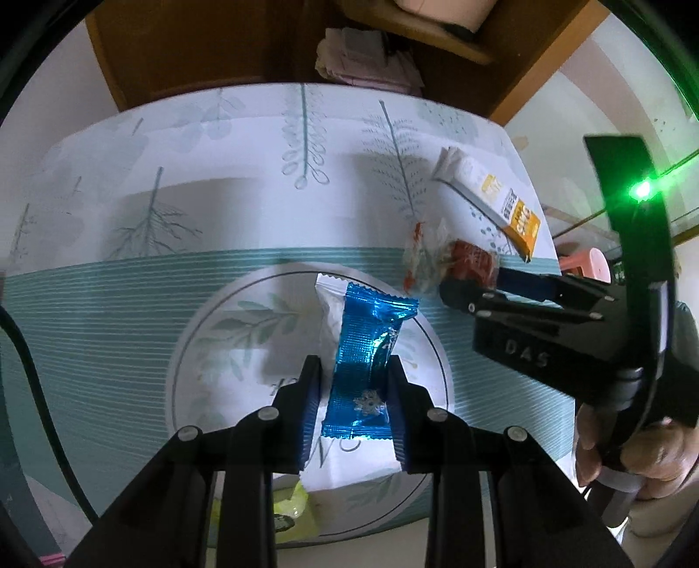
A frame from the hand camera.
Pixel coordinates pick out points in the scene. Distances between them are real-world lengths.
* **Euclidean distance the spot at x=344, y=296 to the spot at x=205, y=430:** 0.129 meters
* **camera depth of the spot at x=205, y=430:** 0.142 meters
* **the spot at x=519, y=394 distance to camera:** 0.192 meters
